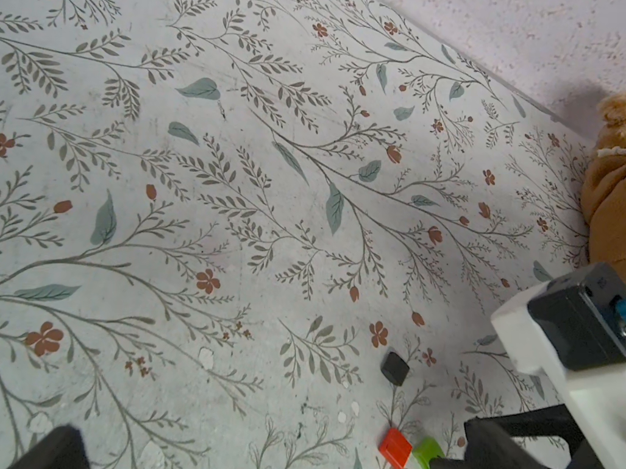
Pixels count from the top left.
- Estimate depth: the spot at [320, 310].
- The spot at [320, 310] sits about 283 mm away.
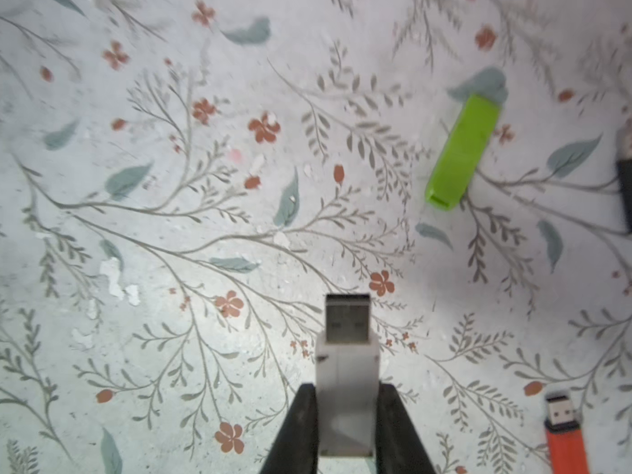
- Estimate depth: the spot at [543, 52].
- The spot at [543, 52] sits about 151 mm away.
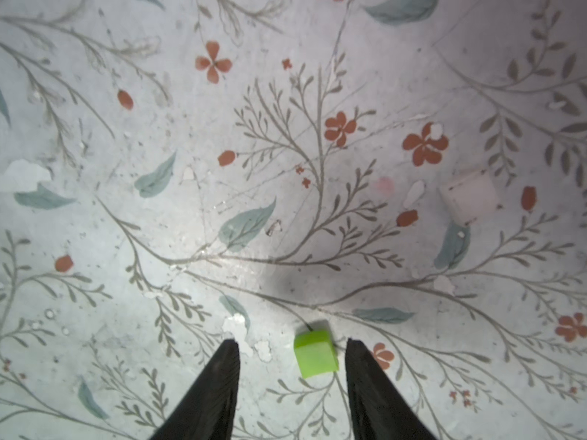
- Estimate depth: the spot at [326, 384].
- The spot at [326, 384] sits about 129 mm away.
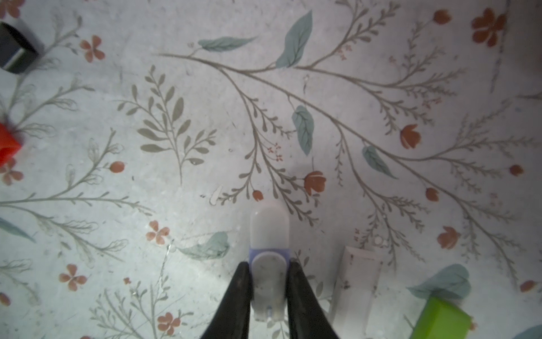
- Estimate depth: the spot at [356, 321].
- The spot at [356, 321] sits about 104 mm away.
